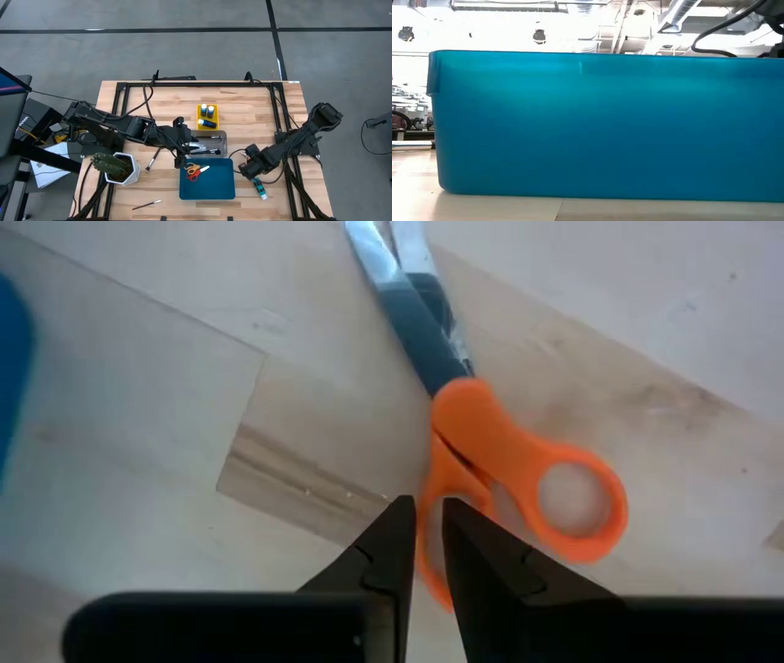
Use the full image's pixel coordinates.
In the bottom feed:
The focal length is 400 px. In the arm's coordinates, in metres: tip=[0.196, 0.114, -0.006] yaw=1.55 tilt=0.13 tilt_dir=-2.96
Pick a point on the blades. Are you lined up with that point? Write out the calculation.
Blades: pixel (398, 270)
Spot straight below the gripper: (429, 506)
Gap right in the picture ≈ -0.009 m
Gap up in the picture ≈ 0.063 m
Picture right, in the arm's axes = (cos(yaw), sin(yaw)) = (cos(1.55), sin(1.55)) = (0.021, 1.000)
Picture up, in the arm's axes = (-sin(yaw), cos(yaw)) = (-1.000, 0.021)
Move = gap right · picture right + gap up · picture up = -0.009 · (0.021, 1.000) + 0.063 · (-1.000, 0.021) = (-0.063, -0.008) m
New position = tip + move = (0.196, 0.114) + (-0.063, -0.008) = (0.133, 0.106) m
Length of the move = √((-0.063)² + (-0.008)²) = 0.064 m
Lined up (within 0.02 m)? 0.064 ≥ 0.02, so no
